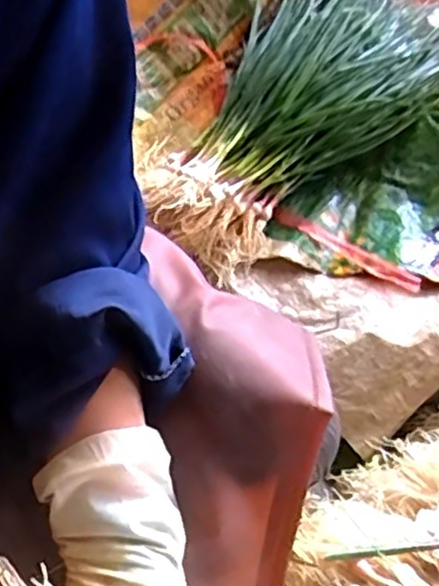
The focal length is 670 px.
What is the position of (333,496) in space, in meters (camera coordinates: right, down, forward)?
(0.102, 0.184, 0.599)

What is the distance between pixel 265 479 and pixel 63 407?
0.115 meters

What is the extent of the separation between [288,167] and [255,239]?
107 millimetres

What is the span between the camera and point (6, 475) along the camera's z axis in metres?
0.359

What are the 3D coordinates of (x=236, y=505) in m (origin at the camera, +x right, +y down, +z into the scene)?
(0.009, 0.115, 0.355)

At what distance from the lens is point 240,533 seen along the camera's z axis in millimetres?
357

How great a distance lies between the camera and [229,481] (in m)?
0.354

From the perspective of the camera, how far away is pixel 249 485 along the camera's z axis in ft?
1.167

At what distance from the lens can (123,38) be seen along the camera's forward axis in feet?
1.057

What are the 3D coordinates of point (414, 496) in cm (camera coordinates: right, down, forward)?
(18.2, 19.2, 63.1)

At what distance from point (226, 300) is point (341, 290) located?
482mm

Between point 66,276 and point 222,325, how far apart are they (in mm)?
95

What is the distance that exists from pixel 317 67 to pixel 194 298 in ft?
1.923

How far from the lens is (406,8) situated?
104.1 cm

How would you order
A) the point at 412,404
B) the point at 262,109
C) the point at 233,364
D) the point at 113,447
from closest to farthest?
1. the point at 113,447
2. the point at 233,364
3. the point at 412,404
4. the point at 262,109

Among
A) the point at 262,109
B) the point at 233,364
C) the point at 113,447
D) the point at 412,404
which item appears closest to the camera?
the point at 113,447

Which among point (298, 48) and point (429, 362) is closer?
point (429, 362)

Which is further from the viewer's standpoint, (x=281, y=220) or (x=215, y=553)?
(x=281, y=220)

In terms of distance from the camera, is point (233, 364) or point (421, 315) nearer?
point (233, 364)

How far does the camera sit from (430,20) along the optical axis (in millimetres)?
1041

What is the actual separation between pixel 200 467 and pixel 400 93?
2.342 feet

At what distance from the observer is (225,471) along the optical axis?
1.164 feet

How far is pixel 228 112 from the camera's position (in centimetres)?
92.2
